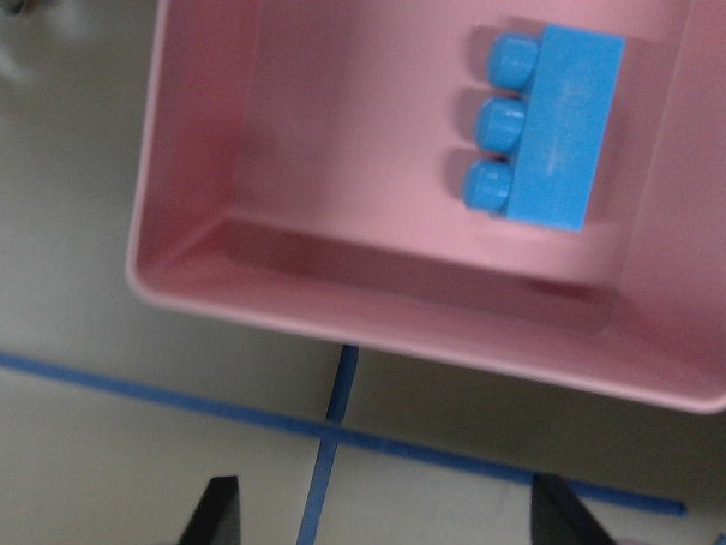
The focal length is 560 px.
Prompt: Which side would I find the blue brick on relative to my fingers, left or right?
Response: right

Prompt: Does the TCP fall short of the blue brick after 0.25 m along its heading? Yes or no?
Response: no

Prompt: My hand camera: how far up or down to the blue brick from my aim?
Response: up: 0.12 m

